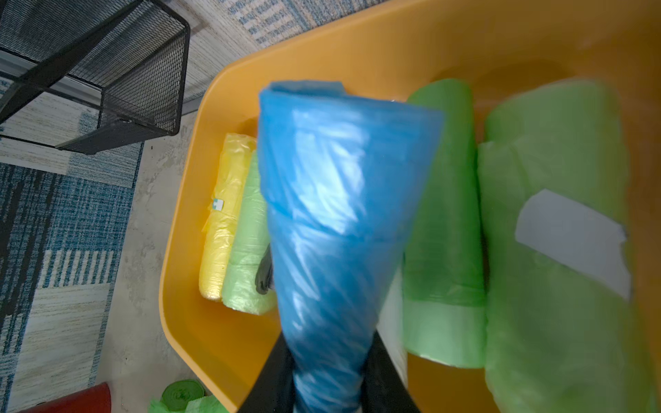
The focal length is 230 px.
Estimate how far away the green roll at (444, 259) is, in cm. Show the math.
Real size ≈ 14.7 cm
Edges: (444, 80), (444, 363)
Size in pixels = 363 − 80 = 283 px
Depth = focal length × real size / size in pixels = 230 × 14.7 / 283 = 11.9 cm
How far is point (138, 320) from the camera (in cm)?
41.0
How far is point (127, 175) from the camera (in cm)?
56.0
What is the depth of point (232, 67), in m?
0.216
